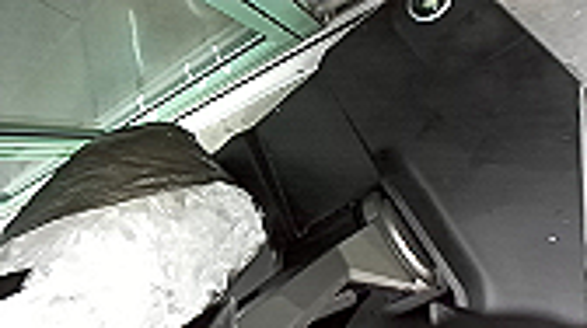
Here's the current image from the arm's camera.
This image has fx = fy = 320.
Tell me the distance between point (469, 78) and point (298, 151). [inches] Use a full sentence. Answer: Going straight from point (469, 78) to point (298, 151) covers 11.1 inches.
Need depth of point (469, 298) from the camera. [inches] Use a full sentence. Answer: The z-distance from the camera to point (469, 298) is 15.6 inches.
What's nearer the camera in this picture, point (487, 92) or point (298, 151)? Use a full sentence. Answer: Comparing how far point (487, 92) and point (298, 151) are from the camera, the nearer is point (487, 92).
